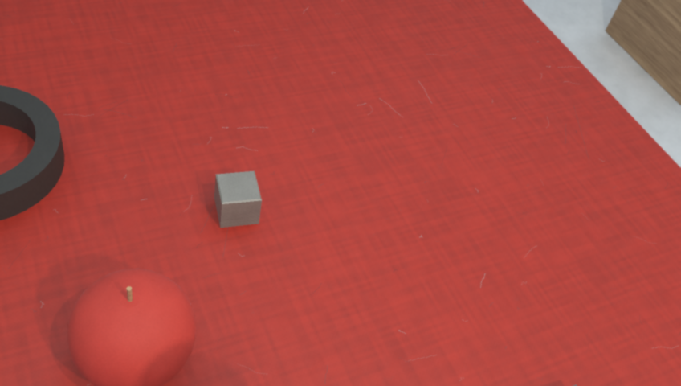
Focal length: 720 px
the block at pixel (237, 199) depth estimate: 47 cm
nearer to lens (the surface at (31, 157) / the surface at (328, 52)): The surface at (31, 157)
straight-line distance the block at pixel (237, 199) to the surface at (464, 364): 18 cm
